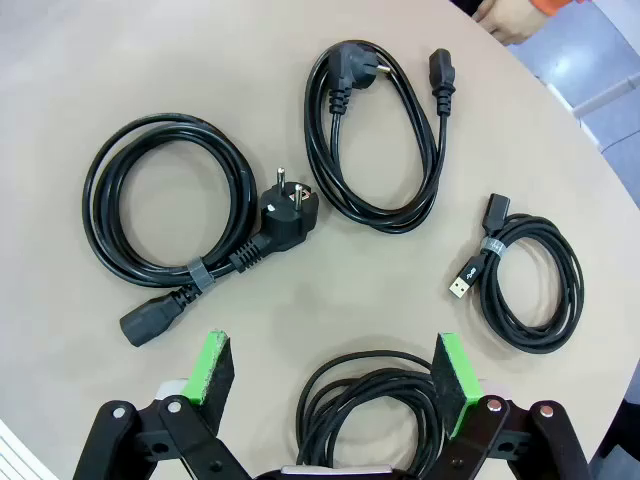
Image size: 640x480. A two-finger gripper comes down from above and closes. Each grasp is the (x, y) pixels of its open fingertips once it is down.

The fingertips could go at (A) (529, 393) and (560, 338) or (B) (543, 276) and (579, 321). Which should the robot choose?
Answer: B

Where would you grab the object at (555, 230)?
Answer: [[519, 204], [523, 251]]

